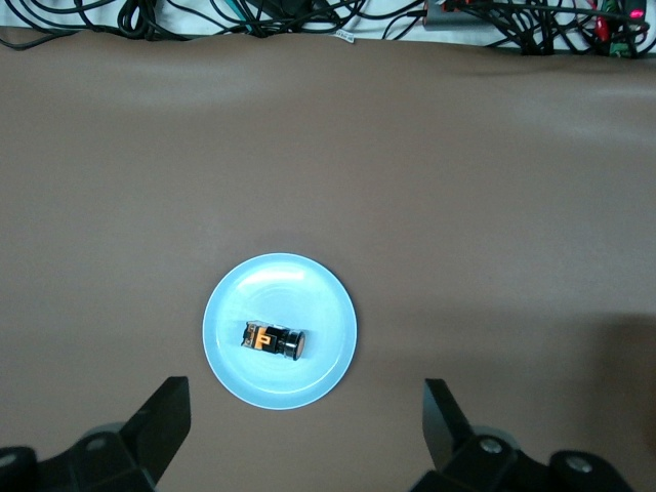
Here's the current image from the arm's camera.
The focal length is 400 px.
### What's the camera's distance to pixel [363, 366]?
About 486 millimetres

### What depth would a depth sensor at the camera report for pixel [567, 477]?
About 91 millimetres

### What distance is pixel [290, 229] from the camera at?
About 503 millimetres

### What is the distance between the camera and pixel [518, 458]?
About 101 millimetres

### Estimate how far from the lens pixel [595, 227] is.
About 487 millimetres

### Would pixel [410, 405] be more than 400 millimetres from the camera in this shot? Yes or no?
Yes

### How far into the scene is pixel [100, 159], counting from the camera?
About 522 millimetres

